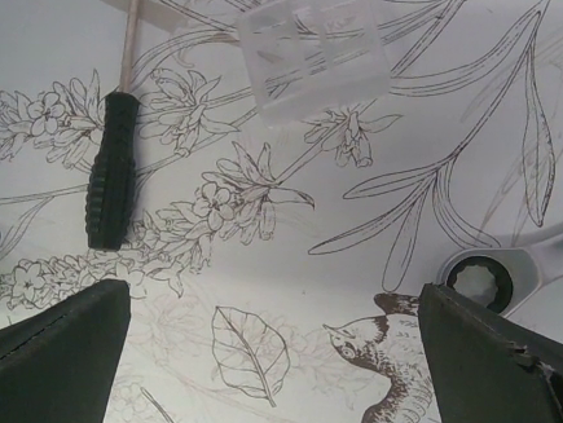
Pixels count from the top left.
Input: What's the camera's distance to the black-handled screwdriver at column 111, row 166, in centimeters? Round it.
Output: ~23 cm
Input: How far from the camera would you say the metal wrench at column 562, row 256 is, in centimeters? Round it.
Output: ~21 cm
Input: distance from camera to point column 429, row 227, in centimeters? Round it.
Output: ~22 cm
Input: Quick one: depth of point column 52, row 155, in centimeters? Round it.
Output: ~25 cm
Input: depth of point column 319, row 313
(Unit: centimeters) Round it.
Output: ~22 cm
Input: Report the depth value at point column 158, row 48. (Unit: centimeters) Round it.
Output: ~25 cm
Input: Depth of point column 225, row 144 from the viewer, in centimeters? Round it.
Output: ~24 cm
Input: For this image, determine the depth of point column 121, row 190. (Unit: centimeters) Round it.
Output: ~23 cm
